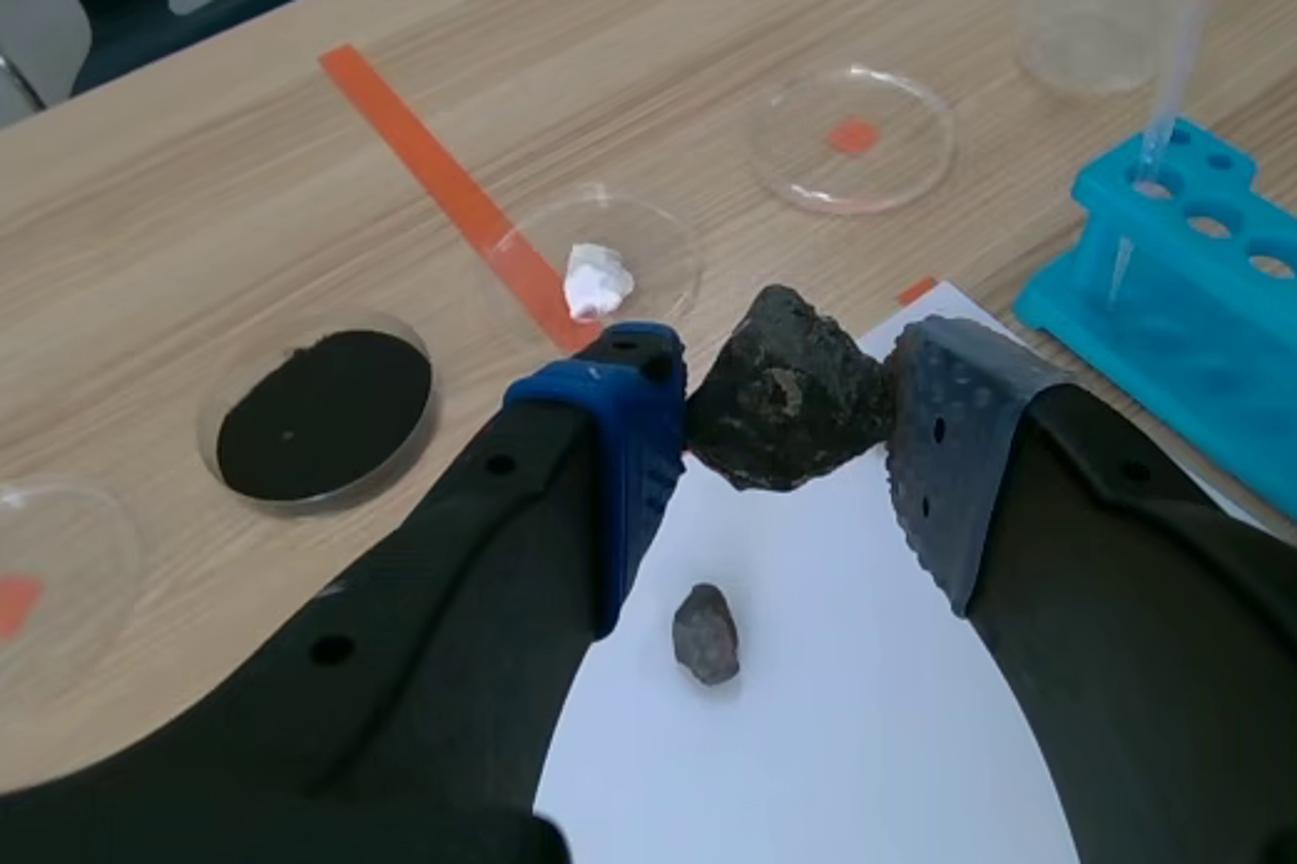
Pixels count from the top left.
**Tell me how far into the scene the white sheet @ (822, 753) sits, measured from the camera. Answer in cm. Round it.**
28 centimeters

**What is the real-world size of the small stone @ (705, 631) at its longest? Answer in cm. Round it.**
3 centimeters

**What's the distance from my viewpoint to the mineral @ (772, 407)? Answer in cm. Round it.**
14 centimeters

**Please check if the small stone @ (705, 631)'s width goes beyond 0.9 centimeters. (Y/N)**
Y

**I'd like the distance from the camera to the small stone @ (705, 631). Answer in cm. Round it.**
29 centimeters

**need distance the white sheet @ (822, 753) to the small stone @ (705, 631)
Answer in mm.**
48 millimeters

